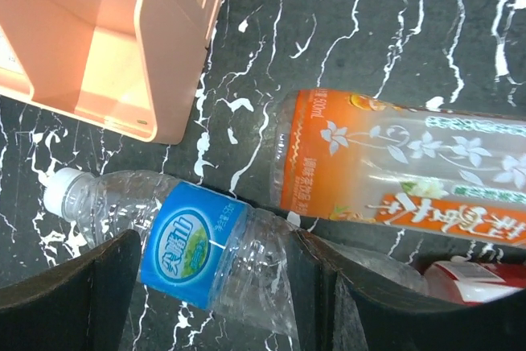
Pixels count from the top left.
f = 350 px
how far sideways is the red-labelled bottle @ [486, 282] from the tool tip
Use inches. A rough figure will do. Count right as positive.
+5

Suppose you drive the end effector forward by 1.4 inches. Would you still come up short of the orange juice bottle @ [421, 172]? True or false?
false

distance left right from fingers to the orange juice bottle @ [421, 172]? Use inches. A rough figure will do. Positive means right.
+3

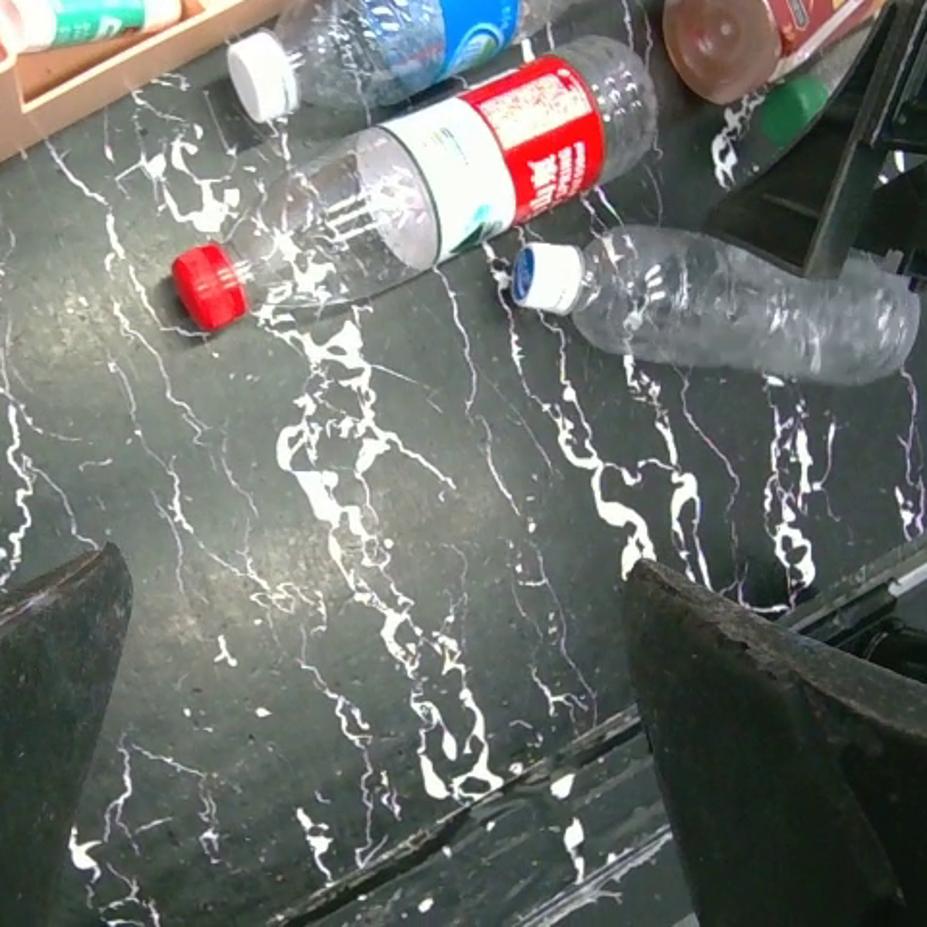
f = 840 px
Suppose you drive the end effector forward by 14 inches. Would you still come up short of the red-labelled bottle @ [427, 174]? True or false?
false

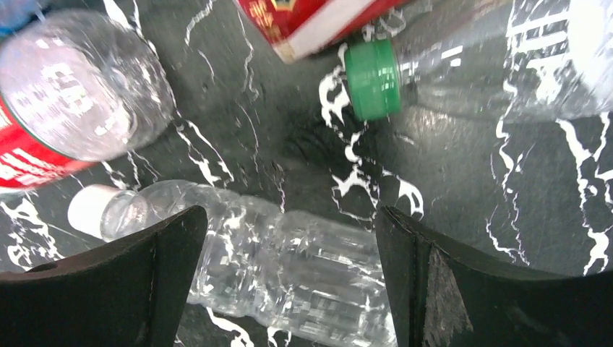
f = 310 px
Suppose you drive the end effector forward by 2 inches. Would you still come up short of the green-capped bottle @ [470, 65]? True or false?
false

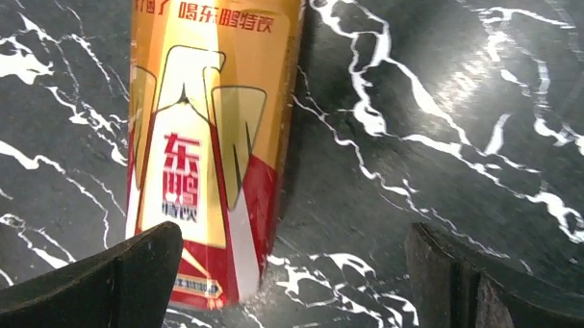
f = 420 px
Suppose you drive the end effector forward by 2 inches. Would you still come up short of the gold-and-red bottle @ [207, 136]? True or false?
false

